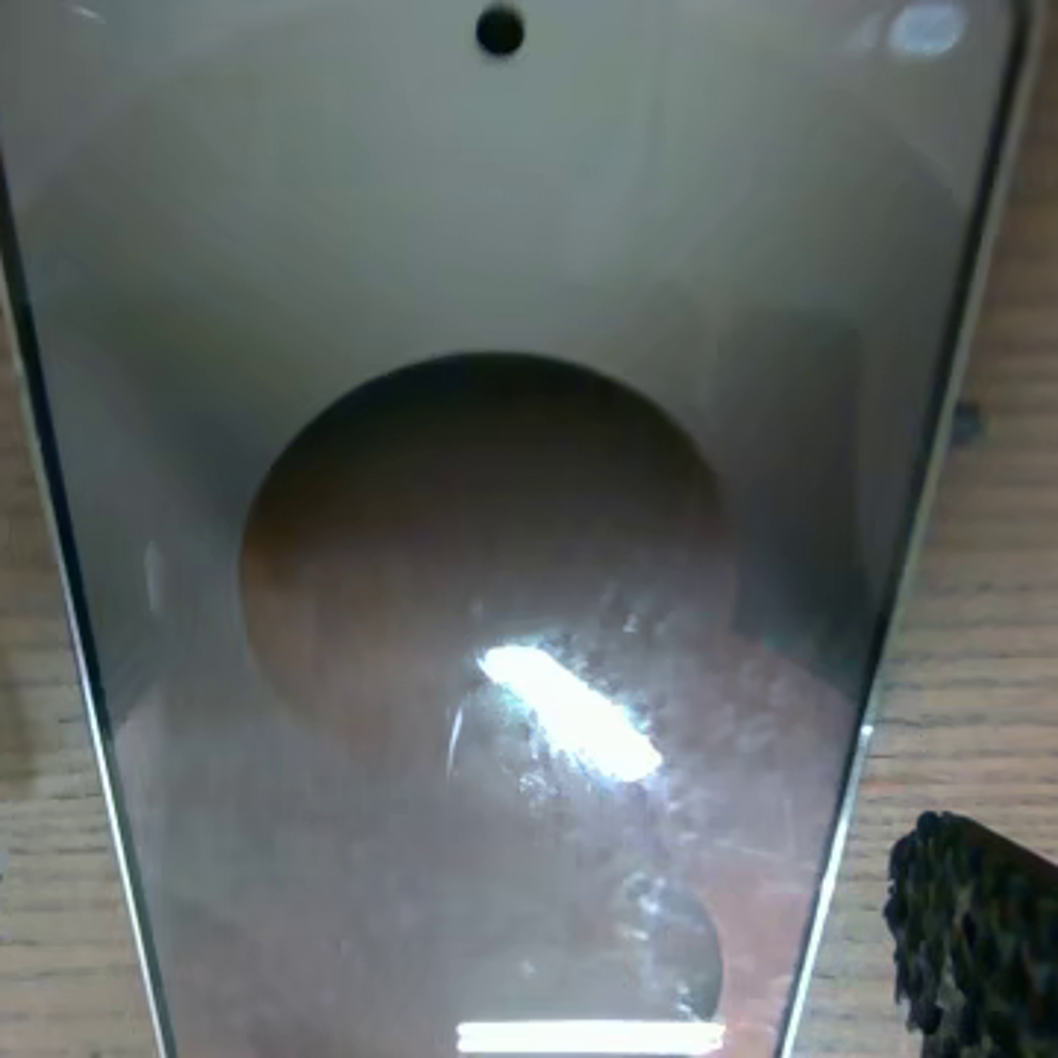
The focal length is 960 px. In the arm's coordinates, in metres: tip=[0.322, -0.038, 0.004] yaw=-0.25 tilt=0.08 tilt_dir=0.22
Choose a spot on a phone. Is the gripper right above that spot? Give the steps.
Phone: pixel (498, 277)
Where the gripper would land: (429, 820)
Error right in the image: about 0.005 m
Error up in the image: about 0.057 m
Image right, in the arm's axes = (cos(yaw), sin(yaw)) = (cos(-0.25), sin(-0.25)) = (0.969, -0.247)
Image up, in the arm's axes = (-sin(yaw), cos(yaw)) = (0.247, 0.969)
Move = error right * image right + error up * image up = 0.005 * (0.969, -0.247) + 0.057 * (0.247, 0.969) = (0.019, 0.054) m
Target = tip + move = (0.322, -0.038) + (0.019, 0.054) = (0.341, 0.016) m
Distance to move = sqrt(0.019^2 + 0.054^2) = 0.057 m
Lined up (within 0.02 m)? 0.057 >= 0.02, so no
